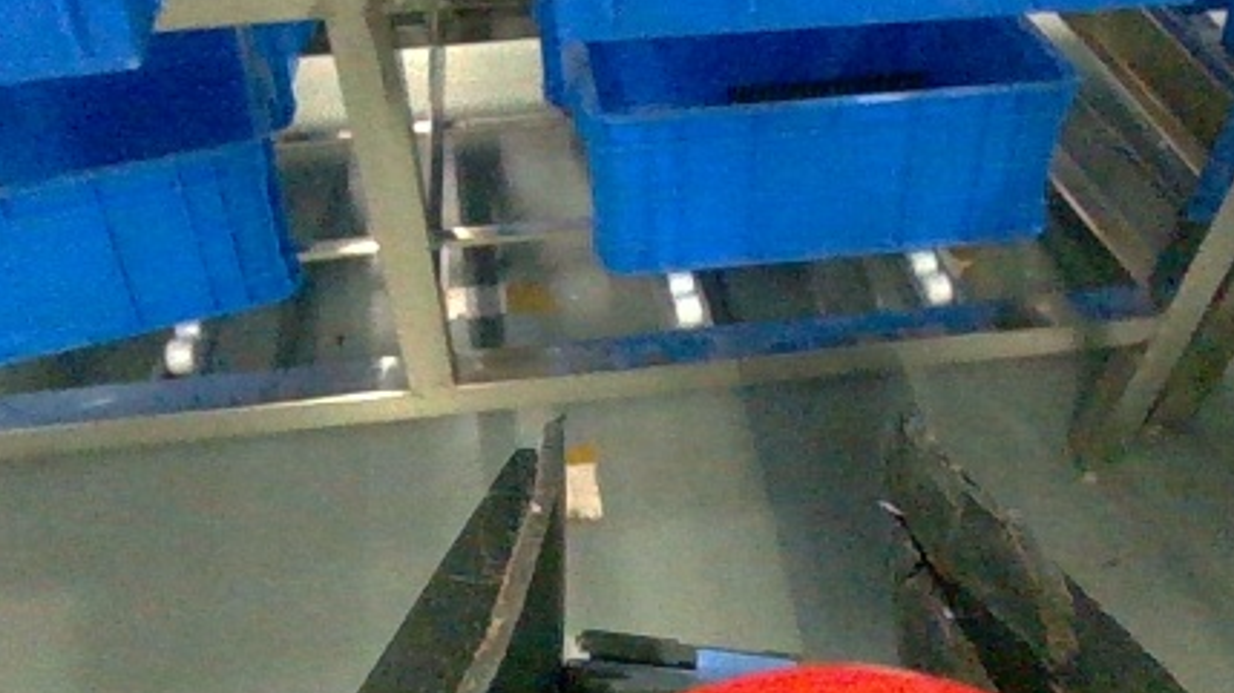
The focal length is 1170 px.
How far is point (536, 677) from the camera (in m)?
0.088
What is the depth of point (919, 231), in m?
1.051
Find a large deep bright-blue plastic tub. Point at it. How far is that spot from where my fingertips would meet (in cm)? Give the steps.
Where the fingertips would meet: at (719, 498), depth ≈ 10.0 cm
Large deep bright-blue plastic tub: at (873, 136), depth ≈ 98.7 cm
Forward = object depth − fingertip depth = 98.7 − 10.0 = 88.7 cm
Right of the fingertips ≈ 20.7 cm
Down from the fingertips ≈ -10.6 cm
Distance = √(forward² + right² + down²) = √(88.7² + 20.7² + (-10.6)²) = 91.7 cm
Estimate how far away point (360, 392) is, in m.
0.951
